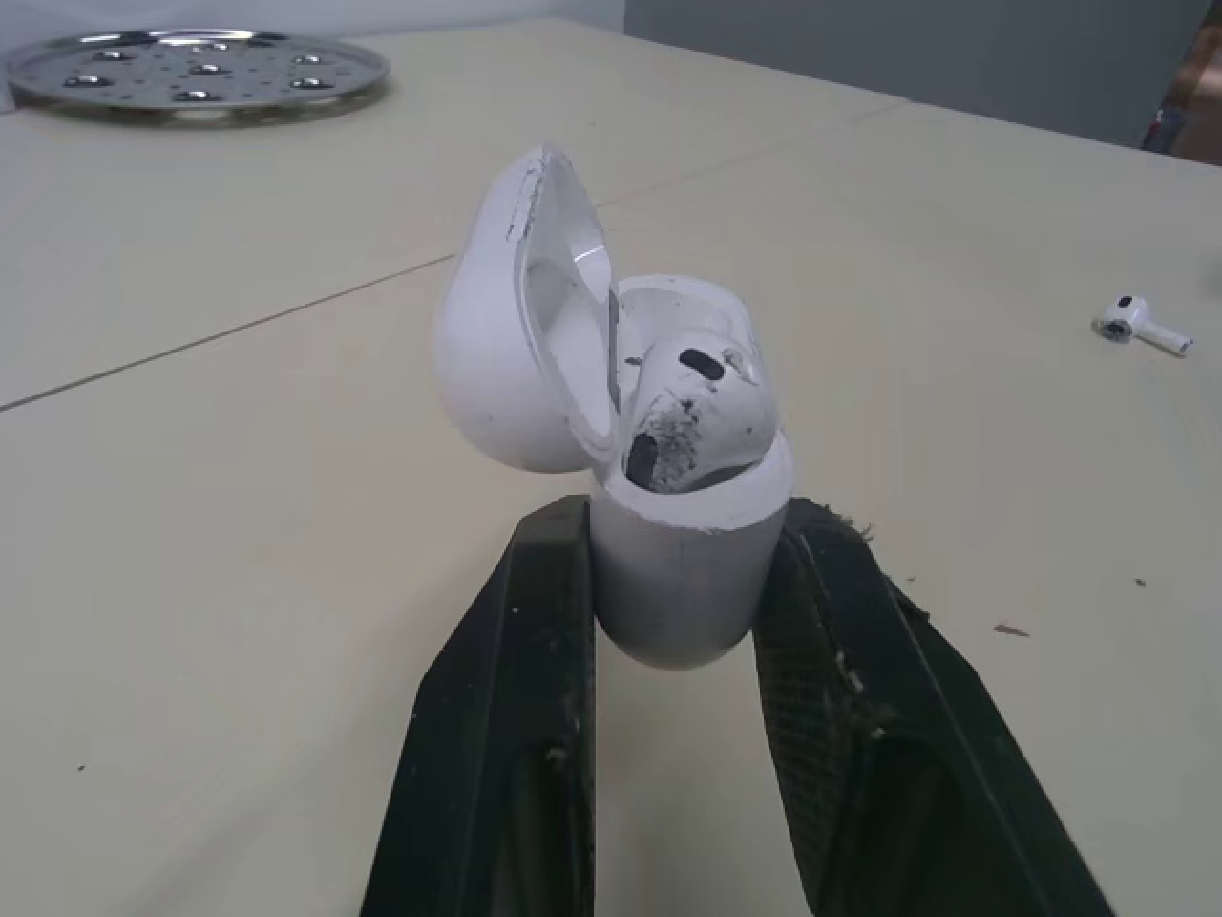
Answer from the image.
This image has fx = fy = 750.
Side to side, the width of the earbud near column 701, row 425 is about 1.4 cm.
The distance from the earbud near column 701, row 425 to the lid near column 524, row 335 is 1.8 cm.
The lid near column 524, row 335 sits 6.3 cm from the camera.
